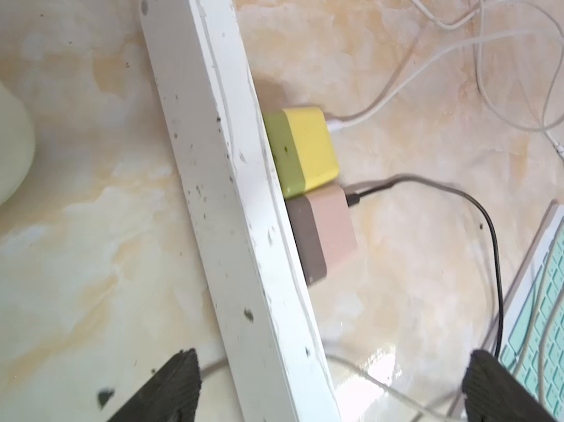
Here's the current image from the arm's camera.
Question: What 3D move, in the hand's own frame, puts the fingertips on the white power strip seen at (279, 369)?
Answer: 2.0 cm left / 4.5 cm down / 3.4 cm forward

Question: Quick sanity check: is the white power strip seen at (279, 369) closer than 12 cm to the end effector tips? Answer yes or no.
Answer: Yes

